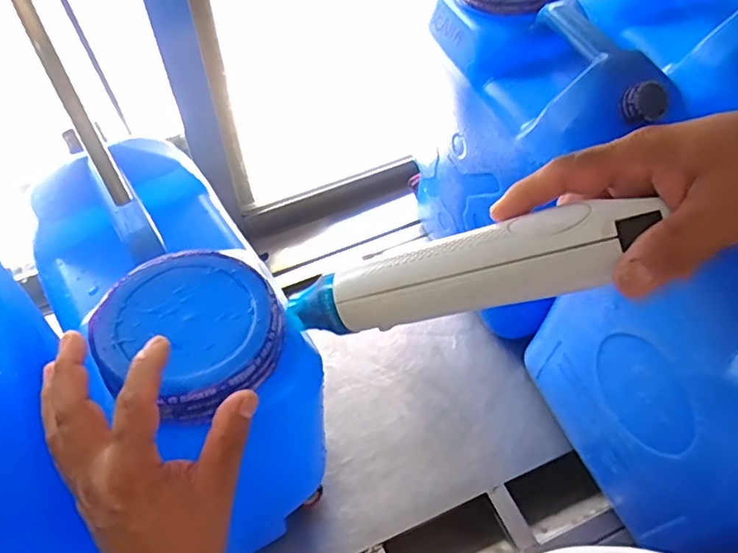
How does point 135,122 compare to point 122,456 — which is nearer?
point 122,456

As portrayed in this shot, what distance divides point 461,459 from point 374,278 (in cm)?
49.6

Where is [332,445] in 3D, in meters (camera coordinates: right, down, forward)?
(-0.050, 0.225, 0.765)

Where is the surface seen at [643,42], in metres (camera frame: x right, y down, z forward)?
(0.315, -0.270, 0.682)

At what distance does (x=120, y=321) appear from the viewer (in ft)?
1.226

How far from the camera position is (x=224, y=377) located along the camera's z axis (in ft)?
1.146

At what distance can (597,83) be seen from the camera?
0.548 metres

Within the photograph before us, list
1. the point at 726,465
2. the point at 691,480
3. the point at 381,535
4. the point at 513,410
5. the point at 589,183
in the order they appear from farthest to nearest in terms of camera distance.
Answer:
the point at 513,410 > the point at 381,535 > the point at 691,480 > the point at 726,465 > the point at 589,183

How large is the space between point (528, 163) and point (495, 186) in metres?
0.065

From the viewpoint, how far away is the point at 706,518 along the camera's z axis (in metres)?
0.550

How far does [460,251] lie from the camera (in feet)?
1.010

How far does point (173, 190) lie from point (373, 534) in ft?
1.542

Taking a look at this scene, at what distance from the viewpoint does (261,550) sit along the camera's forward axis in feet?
2.238

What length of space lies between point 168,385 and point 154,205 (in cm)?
21.7

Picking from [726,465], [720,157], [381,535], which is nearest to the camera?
[720,157]

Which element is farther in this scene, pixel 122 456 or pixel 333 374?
pixel 333 374

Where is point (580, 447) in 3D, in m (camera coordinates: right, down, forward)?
(0.257, 0.208, 0.716)

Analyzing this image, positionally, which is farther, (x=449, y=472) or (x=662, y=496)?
(x=449, y=472)

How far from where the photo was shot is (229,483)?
0.329 metres

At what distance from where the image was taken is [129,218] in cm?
43.1

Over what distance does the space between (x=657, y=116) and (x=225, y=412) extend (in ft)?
1.494

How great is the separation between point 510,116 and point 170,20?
1.245ft

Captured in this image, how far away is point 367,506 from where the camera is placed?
720 mm
